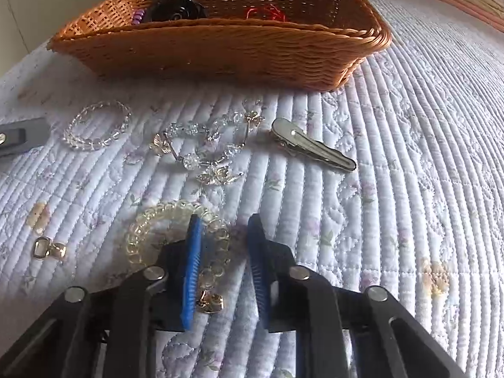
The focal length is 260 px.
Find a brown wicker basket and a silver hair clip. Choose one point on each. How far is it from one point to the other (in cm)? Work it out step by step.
Brown wicker basket: at (263, 59), depth: about 16.7 cm
Silver hair clip: at (289, 135), depth: about 15.2 cm
Gap across the image: about 5.6 cm
Depth gap = 16.7 - 15.2 = 1.5 cm
Distance = sqrt(gap across the image^2 + depth gap^2) = sqrt(5.6^2 + 1.5^2) = 5.8 cm
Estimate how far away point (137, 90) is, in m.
0.213
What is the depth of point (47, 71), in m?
0.277
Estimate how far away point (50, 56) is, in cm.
31.4
